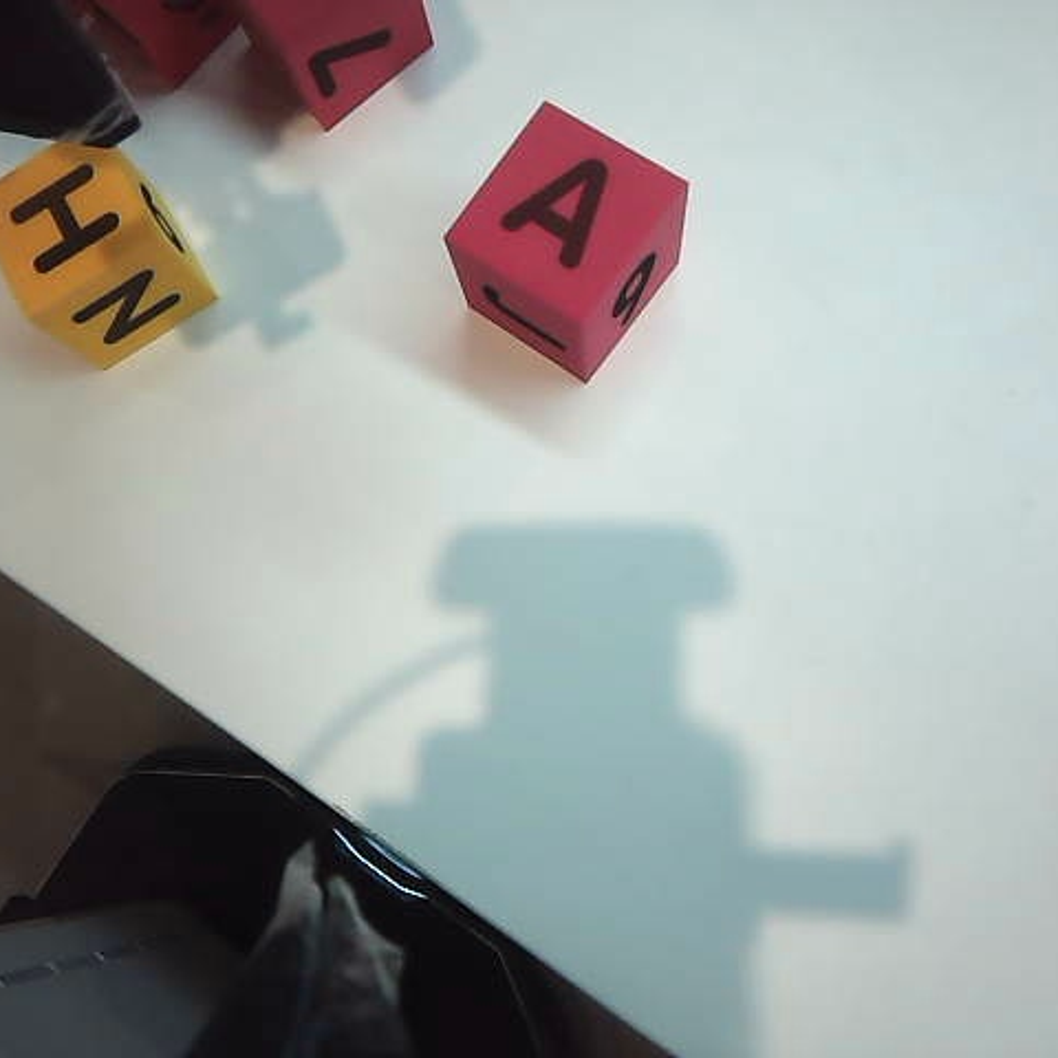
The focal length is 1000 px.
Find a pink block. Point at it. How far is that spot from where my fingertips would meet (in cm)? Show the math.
Where the fingertips would meet: pixel (322, 916), depth ≈ 9.6 cm
Pink block: pixel (567, 241), depth ≈ 28.5 cm
Forward = object depth - fingertip depth = 28.5 - 9.6 = 18.9 cm
Right of the fingertips ≈ 5.2 cm
Down from the fingertips ≈ -11.8 cm
Total distance = √(forward² + right² + down²) = √(18.9² + 5.2² + (-11.8)²) = 22.9 cm
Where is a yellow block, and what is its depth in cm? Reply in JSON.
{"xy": [91, 252], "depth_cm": 31.4}
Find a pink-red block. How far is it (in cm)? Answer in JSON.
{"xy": [195, 38], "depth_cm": 36.6}
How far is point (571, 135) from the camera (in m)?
0.290
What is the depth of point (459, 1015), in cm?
87.0
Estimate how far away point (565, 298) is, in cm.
28.2
